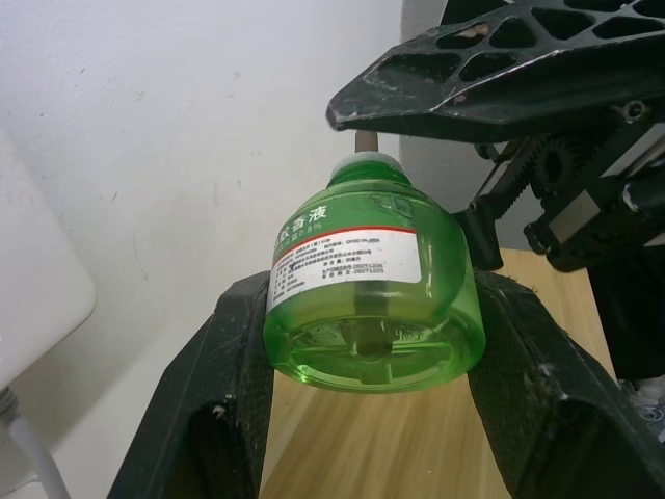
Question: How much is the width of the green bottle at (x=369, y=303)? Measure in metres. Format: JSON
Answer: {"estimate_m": 0.04}

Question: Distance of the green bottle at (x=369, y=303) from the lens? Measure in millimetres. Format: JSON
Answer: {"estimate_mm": 64}

